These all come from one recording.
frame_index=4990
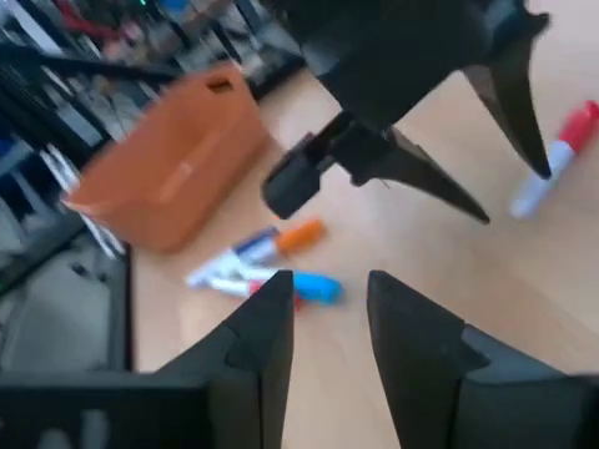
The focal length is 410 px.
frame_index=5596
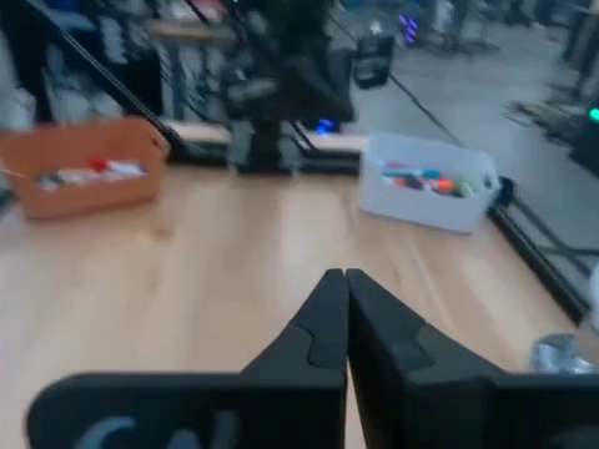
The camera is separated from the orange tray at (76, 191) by 51.1 cm.
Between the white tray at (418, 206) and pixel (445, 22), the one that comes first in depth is the white tray at (418, 206).
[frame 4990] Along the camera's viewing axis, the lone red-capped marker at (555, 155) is 21.7 cm out.
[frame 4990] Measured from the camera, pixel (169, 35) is 153.8 cm away.
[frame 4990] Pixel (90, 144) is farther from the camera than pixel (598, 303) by 31.1 cm.
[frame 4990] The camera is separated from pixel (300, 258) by 28.0 cm.
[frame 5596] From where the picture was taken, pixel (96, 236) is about 49.8 cm away.
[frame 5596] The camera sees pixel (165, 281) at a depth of 45.2 cm.
